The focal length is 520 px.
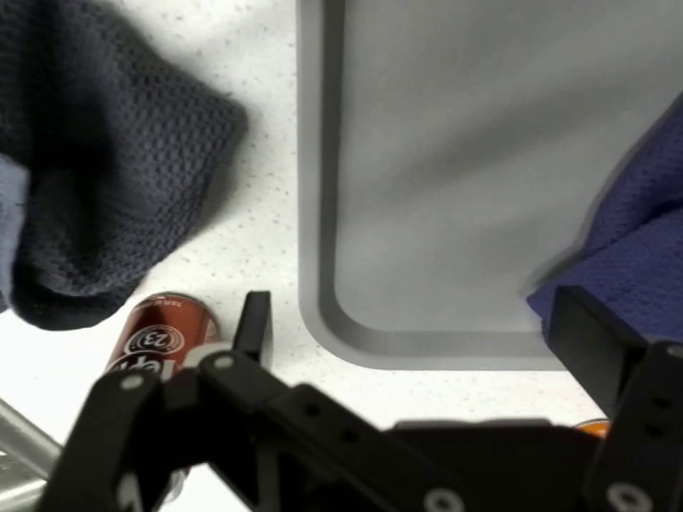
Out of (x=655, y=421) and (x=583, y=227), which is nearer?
(x=655, y=421)

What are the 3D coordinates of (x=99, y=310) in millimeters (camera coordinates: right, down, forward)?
(-130, 29, 274)

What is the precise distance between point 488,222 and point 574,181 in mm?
46

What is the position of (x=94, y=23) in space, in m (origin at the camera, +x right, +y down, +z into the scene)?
(-0.098, -0.092, 0.199)

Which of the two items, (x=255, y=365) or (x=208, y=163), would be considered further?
(x=208, y=163)

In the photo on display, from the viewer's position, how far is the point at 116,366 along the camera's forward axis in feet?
0.856

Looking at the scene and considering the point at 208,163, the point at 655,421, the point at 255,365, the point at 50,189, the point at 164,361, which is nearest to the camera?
the point at 655,421

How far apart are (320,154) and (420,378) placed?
187mm

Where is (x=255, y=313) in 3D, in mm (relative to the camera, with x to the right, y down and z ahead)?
(-24, 16, 141)

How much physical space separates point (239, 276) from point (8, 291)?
122 millimetres

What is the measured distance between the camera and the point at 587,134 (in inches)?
10.14

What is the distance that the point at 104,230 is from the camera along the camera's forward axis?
0.240 meters

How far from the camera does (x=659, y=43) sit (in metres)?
0.234

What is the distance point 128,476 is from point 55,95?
0.182m

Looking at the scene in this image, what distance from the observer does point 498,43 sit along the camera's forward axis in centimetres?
23.1

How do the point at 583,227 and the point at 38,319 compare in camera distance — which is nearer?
the point at 38,319

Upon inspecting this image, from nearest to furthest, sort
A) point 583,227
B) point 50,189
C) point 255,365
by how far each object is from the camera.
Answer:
point 255,365, point 50,189, point 583,227

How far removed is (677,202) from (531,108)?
0.283 ft

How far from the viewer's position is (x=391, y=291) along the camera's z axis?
1.019ft

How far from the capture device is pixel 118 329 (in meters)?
0.322

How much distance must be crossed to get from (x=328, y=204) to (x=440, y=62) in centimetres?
8.5

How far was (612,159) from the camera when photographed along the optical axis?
266mm

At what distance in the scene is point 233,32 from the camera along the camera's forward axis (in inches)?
8.87
